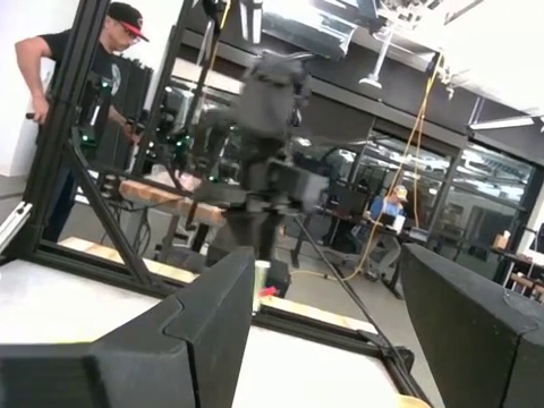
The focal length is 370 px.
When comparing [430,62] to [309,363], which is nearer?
[309,363]

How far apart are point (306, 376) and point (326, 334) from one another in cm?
17.3

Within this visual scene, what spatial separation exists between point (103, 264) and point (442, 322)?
78.8 cm

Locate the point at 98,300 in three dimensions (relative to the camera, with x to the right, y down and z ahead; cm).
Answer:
(-29.7, 16.6, 65.6)

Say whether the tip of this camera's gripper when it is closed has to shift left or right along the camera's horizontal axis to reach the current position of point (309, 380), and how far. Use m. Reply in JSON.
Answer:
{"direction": "right", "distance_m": 0.044}

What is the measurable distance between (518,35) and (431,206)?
2.100 metres

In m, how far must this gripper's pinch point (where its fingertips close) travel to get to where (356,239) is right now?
4.343

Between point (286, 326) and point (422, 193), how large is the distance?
4.234 meters

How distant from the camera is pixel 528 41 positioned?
324.2cm

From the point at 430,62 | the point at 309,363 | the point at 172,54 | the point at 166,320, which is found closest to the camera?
the point at 166,320

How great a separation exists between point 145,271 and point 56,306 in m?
0.170

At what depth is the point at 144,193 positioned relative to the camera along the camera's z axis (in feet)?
6.165

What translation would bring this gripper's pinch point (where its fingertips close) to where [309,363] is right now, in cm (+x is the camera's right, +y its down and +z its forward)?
(4.9, 26.8, 54.9)

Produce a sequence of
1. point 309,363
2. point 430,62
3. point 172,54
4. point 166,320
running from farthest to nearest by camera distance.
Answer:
point 430,62
point 172,54
point 309,363
point 166,320

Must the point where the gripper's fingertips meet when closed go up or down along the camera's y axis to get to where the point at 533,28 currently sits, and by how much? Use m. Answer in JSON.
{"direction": "up", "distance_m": 1.592}

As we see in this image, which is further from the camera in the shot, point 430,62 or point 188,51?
point 430,62

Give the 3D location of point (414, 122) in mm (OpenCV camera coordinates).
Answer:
(1777, -1013, 4453)

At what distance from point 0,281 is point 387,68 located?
179.52 inches

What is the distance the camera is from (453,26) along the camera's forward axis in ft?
11.424

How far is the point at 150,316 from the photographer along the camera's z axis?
6.8cm

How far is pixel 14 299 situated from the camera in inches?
23.18

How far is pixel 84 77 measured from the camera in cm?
70.2

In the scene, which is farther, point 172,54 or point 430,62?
point 430,62

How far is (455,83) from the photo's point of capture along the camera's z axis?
4409 mm

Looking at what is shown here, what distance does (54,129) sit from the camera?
0.701 m

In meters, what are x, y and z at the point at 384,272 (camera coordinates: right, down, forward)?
(1.354, 0.821, 4.321)

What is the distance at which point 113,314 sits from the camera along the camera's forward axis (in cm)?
63.0
